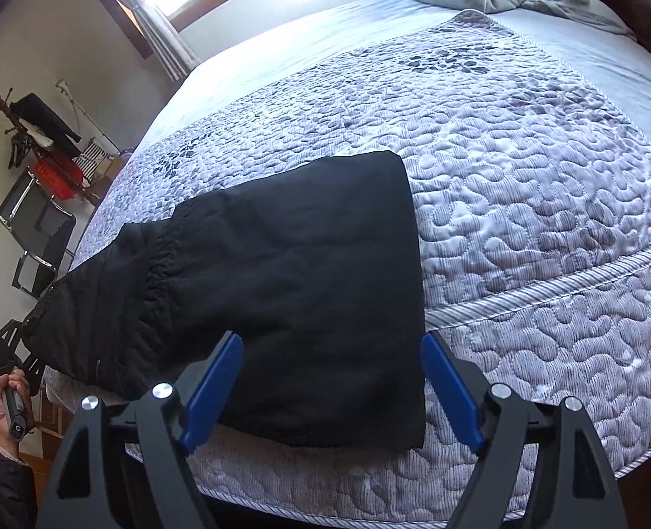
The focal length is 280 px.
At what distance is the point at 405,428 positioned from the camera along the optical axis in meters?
0.136

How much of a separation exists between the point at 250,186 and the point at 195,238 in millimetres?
69

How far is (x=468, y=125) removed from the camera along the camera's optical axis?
246 millimetres

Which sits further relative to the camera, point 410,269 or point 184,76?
point 184,76

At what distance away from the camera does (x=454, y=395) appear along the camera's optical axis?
8.0 cm

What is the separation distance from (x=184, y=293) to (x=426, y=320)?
0.189 m

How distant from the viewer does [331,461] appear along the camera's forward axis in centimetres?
16.1

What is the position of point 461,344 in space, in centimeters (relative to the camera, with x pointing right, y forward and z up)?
(9.4, 17.3, -5.6)

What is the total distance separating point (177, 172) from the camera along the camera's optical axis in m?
0.495

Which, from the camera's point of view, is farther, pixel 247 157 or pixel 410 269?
pixel 247 157

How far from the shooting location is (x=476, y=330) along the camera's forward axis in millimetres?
173

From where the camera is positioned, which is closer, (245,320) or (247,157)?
(245,320)

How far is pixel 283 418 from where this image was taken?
143mm

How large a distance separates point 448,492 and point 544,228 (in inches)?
8.11

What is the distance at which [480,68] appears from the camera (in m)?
0.299

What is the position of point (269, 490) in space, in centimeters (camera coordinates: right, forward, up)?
(-4.5, 16.1, -17.5)

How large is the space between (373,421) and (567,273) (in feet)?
0.589
